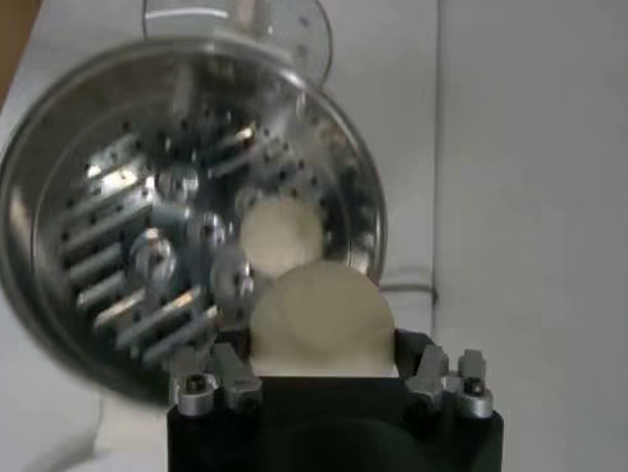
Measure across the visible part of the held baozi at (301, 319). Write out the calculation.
Physical size ≈ 7.6 cm
Endpoints: (251, 319), (392, 319)
Size in the image = 392 - 251 = 141 px
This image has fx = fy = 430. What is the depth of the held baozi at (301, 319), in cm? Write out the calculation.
Distance = focal length × physical size / size in the image = 430 × 7.6 / 141 = 23.2 cm
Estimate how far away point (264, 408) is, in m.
0.150
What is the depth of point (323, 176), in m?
0.425
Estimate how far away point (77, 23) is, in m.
0.578
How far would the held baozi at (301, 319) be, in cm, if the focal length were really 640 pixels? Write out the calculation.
Distance = focal length × physical size / size in the image = 640 × 7.6 / 141 = 34.5 cm
